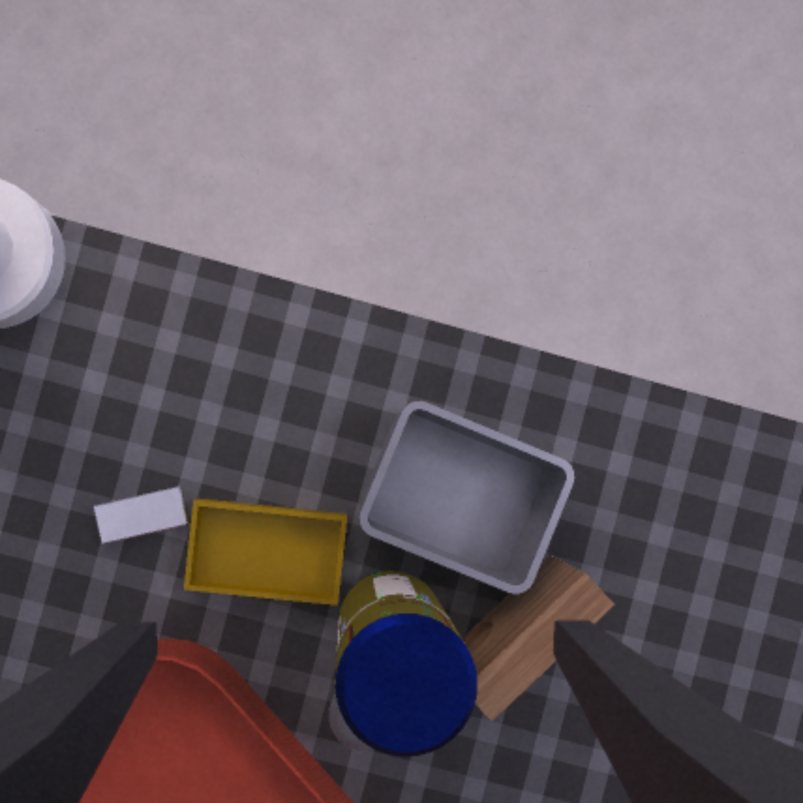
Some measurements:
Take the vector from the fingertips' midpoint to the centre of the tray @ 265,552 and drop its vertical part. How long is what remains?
58 millimetres
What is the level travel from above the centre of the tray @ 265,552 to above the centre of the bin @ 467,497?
124 millimetres
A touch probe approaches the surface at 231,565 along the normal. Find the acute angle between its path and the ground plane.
90°
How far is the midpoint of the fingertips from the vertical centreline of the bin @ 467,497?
67 millimetres
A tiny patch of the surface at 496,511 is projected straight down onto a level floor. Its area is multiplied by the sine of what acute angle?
90°
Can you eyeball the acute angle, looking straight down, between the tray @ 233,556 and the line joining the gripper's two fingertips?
6°
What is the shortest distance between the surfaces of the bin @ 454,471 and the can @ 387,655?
18 millimetres
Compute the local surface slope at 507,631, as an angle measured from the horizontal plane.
89°
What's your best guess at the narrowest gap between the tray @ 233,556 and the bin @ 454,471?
7 millimetres
